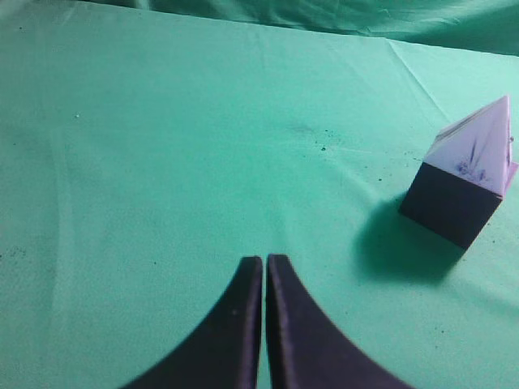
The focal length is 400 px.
The axial distance from the jaws to the pyramid at pixel (478, 146) is 201 mm.
To line the gripper up with the cube at pixel (450, 203), it needs to move 150 mm right.
The left/right displacement of the pyramid at pixel (478, 146) relative to the tool tip is 166 mm right.
Measured along the approach axis, the fingertips are short of the cube at pixel (450, 203) by 194 mm.
